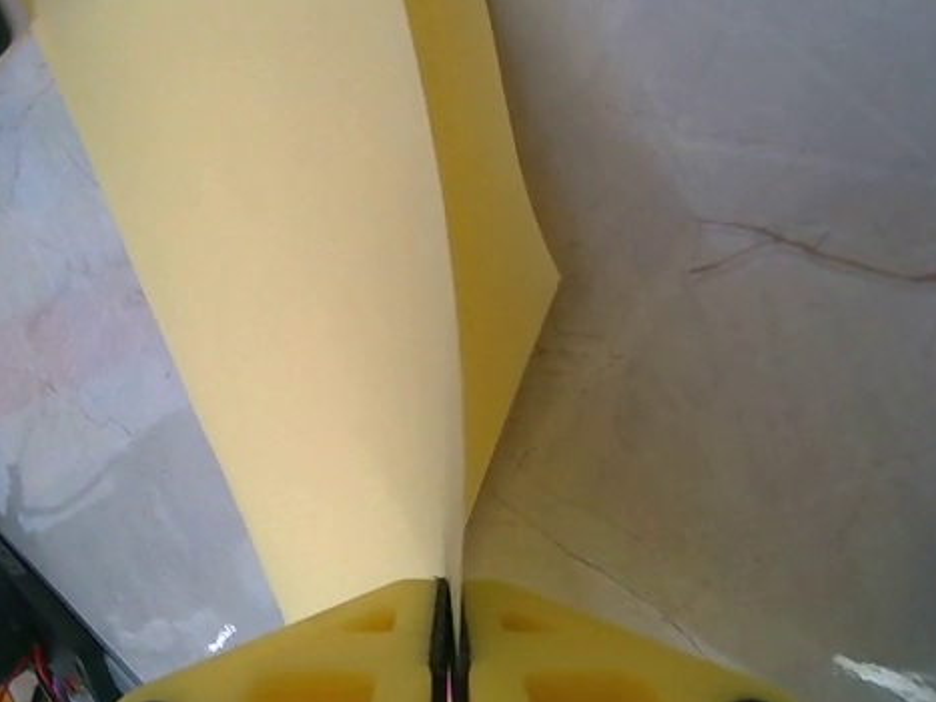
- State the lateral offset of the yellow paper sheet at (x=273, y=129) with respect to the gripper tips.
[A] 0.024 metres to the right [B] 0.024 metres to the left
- B
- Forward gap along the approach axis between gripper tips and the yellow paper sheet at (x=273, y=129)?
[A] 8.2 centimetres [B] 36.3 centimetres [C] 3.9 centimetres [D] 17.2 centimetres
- C
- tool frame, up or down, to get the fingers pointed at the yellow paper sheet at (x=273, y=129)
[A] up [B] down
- A
